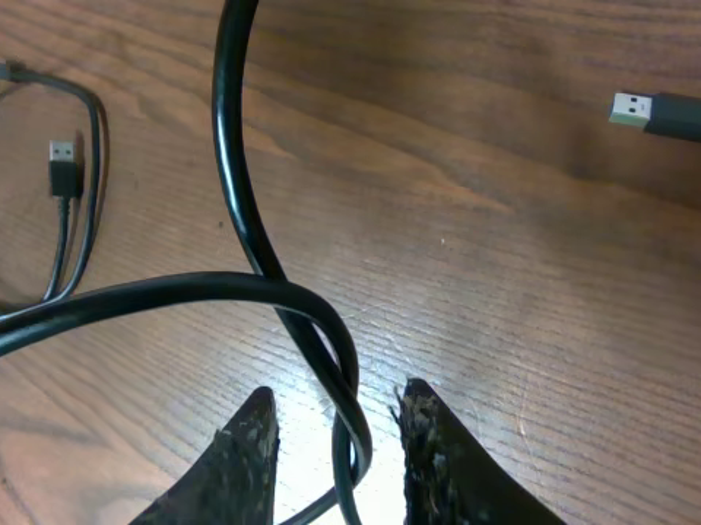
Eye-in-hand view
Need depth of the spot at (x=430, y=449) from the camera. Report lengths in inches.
2.7 in
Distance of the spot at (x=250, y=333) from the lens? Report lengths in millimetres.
230 mm
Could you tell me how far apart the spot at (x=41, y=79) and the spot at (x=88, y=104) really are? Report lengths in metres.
0.047 m
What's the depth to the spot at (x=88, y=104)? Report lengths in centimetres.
27.1 cm
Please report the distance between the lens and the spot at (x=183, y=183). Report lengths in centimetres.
24.8 cm
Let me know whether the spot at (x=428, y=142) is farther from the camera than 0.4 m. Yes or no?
no
